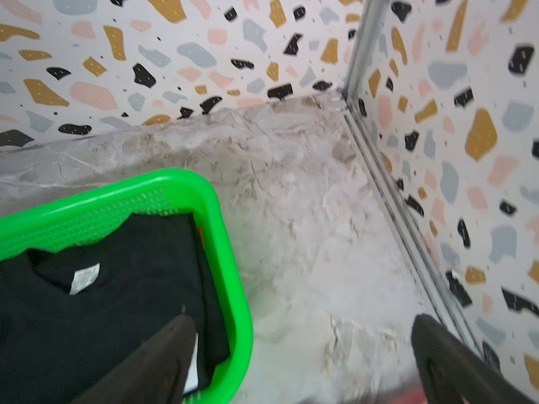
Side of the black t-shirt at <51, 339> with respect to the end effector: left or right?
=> left
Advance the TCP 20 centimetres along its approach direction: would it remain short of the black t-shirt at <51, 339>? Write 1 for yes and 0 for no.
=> 0
